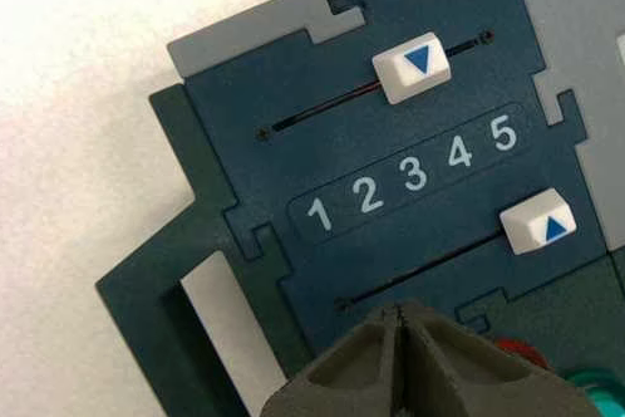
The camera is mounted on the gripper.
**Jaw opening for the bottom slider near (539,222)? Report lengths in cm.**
1.9 centimeters

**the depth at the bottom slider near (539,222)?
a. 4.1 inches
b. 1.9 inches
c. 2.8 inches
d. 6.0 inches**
d

